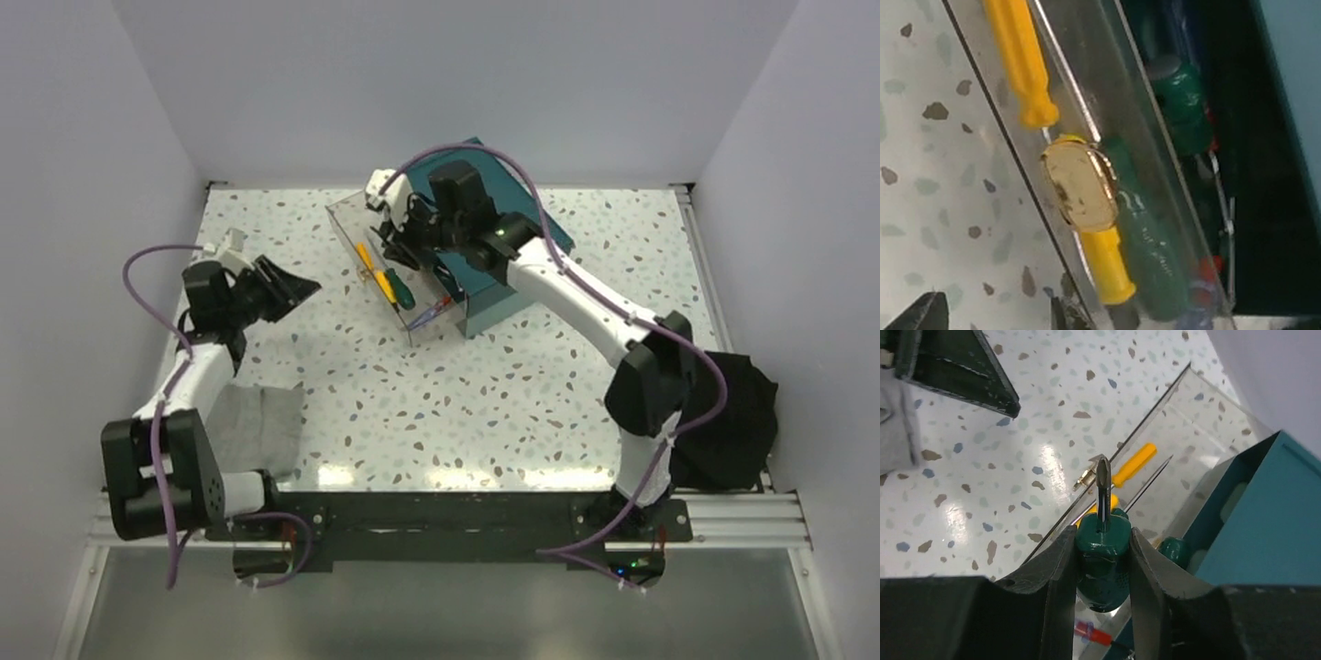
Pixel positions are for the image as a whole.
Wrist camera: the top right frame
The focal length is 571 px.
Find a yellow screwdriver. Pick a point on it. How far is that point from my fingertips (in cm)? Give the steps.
Where the fingertips would meet: at (997, 307), depth ≈ 14.8 cm
Yellow screwdriver: at (1017, 41), depth ≈ 23.4 cm
Ahead = object depth − fingertip depth = 23.4 − 14.8 = 8.6 cm
Right of the fingertips ≈ 0.3 cm
Down from the fingertips ≈ -9.5 cm
Distance = √(ahead² + right² + down²) = √(8.6² + 0.3² + (-9.5)²) = 12.8 cm
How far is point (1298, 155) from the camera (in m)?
0.301
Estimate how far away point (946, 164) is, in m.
0.329
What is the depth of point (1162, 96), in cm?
30.8
